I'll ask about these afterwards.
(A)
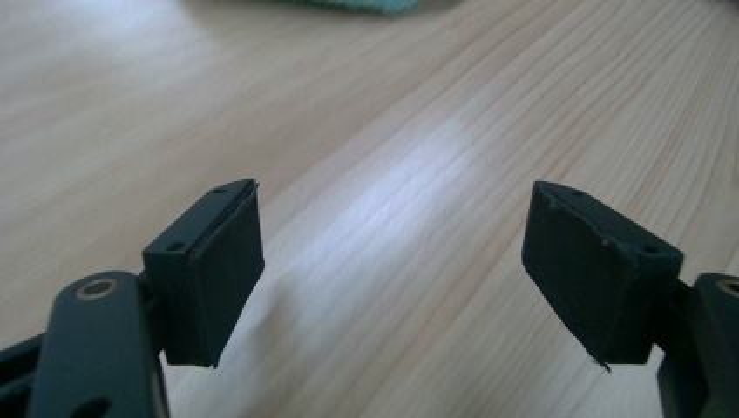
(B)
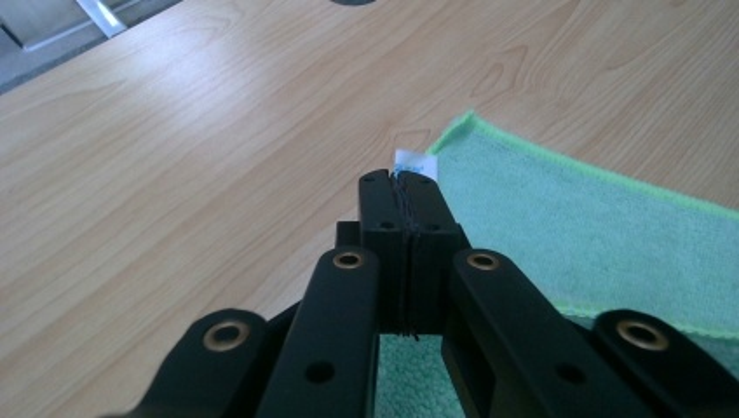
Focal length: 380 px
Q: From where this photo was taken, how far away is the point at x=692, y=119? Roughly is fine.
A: 21 cm or so.
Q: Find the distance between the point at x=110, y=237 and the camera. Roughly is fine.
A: That's 19 cm.
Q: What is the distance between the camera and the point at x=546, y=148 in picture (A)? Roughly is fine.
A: Close to 16 cm.
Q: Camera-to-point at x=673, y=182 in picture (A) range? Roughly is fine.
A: About 16 cm from the camera.
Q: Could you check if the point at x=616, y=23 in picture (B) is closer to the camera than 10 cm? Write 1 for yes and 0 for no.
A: 0
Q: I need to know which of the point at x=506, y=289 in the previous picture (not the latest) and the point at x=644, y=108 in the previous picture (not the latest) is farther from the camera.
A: The point at x=644, y=108 in the previous picture (not the latest) lies farther out.
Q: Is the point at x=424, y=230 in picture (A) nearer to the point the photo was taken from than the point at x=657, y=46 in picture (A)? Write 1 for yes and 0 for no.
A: 1
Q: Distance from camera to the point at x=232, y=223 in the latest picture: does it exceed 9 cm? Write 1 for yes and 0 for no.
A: 1
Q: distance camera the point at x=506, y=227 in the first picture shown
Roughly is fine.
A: Its depth is about 14 cm.
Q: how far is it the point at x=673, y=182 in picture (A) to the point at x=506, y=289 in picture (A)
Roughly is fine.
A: That's roughly 10 cm.
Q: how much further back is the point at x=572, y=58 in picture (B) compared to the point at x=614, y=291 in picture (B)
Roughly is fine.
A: That's about 7 cm.
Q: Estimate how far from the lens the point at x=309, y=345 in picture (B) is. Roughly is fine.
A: It's 6 cm away.
